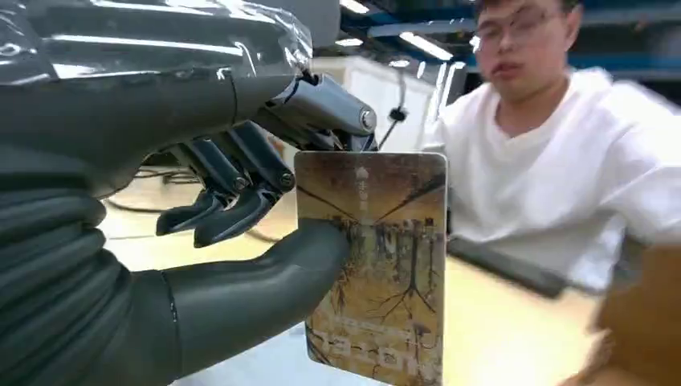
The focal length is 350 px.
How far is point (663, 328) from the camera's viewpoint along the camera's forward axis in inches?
5.20

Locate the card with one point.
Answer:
[372, 266]

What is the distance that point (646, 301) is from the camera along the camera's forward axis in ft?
0.444

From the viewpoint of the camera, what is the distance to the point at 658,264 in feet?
0.439
